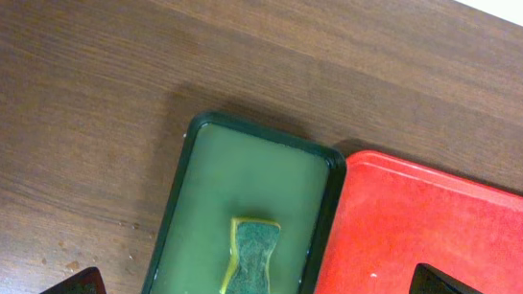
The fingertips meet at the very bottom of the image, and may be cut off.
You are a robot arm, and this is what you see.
gripper has to go right for the wet red tray at pixel (417, 215)?
a. No b. Yes
b
Exercise: find the lateral displacement from the fingertips to the dark green tray at pixel (337, 176).
a. 94 millimeters left b. 94 millimeters right
b
Check: the sponge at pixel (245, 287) lies to the left of the end effector?
a. Yes b. No
a
How far past the fingertips, in the pointing direction, is the sponge?
a. 49 millimeters b. 96 millimeters c. 188 millimeters
c
